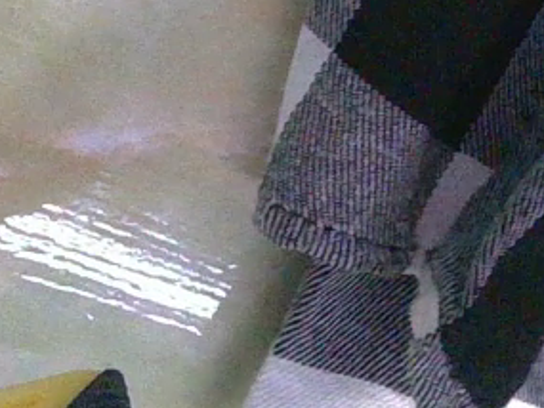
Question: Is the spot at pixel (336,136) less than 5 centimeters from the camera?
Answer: No.

